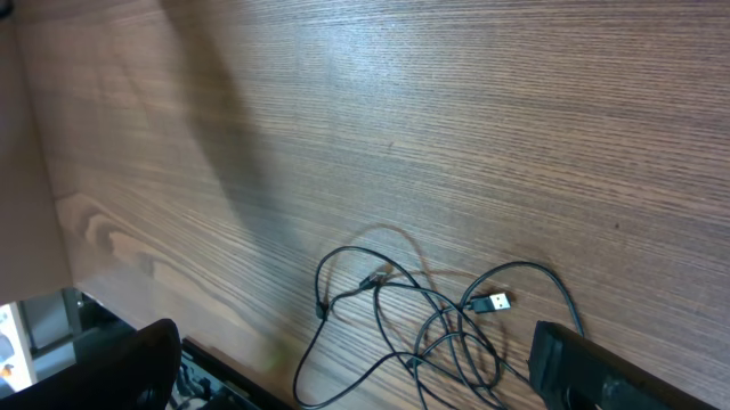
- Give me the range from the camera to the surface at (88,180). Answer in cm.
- 62.0 centimeters.
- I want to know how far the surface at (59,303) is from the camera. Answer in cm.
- 199.3 centimeters.
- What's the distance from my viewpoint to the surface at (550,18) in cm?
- 22.7 centimeters.
